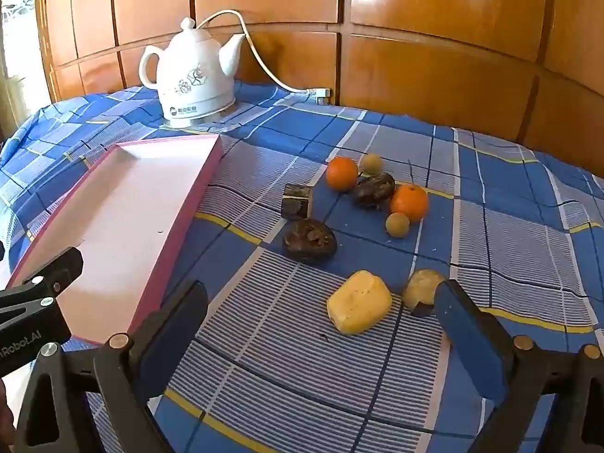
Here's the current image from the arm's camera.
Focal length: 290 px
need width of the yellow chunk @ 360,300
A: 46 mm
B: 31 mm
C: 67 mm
A
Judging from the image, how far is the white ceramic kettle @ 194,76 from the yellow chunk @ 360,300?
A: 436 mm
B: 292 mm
A
